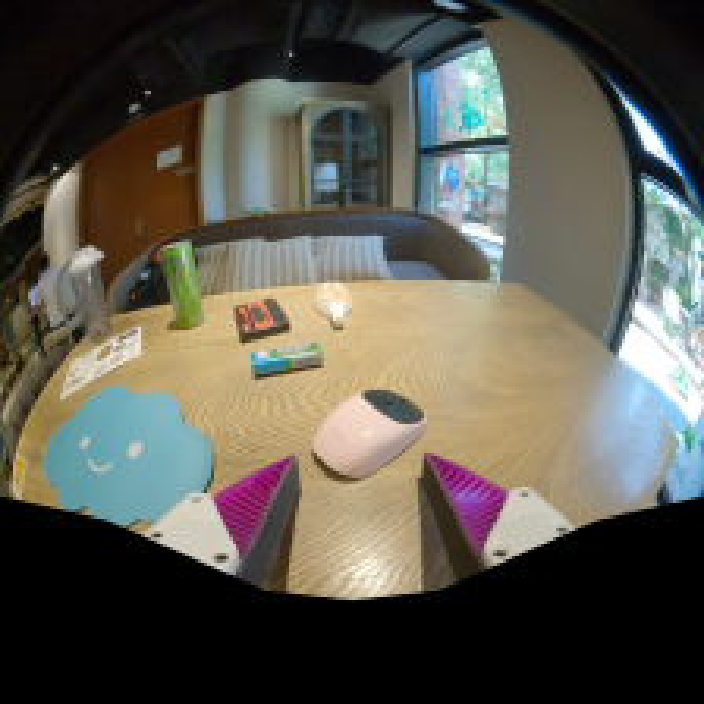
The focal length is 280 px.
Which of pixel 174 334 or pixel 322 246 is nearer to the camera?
pixel 174 334

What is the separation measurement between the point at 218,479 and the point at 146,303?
4.136ft

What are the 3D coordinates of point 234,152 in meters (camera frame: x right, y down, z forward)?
(-1.185, -1.990, 2.000)

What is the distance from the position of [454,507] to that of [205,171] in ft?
10.264

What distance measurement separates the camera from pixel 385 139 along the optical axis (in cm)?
202.8

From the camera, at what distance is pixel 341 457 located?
19.8 cm

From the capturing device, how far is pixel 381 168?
7.304 ft

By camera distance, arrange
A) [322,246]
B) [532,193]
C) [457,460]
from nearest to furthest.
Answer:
[457,460]
[532,193]
[322,246]

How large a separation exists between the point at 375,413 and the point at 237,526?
154 mm

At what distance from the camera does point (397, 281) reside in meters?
0.595

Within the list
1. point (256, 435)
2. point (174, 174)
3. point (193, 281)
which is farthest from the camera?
point (174, 174)

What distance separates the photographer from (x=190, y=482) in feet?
0.596

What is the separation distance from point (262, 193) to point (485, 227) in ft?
6.726

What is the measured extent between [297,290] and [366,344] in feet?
0.825

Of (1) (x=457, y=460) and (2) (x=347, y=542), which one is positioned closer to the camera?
(2) (x=347, y=542)

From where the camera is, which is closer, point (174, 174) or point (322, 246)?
point (322, 246)

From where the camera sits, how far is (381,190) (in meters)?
2.352

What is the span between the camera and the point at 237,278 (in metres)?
1.090

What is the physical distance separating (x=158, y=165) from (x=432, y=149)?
2.784 m

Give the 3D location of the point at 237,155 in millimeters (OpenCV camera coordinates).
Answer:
(-1141, -1938, 2011)

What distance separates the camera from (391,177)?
222.3cm

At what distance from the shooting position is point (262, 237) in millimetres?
1337

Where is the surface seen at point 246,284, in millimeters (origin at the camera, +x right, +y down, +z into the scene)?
(-446, -282, 1077)
